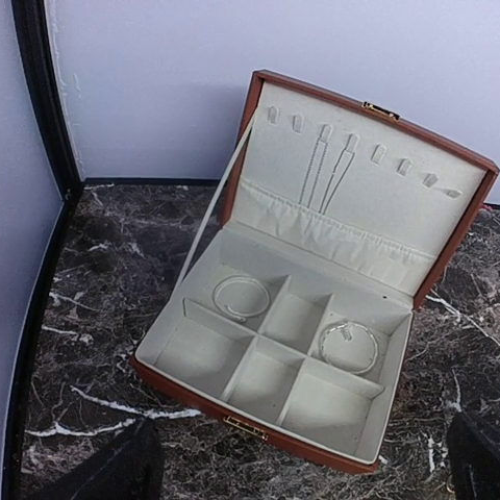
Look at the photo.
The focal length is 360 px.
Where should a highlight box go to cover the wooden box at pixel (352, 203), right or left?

right

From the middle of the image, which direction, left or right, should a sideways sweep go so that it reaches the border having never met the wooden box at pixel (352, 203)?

left

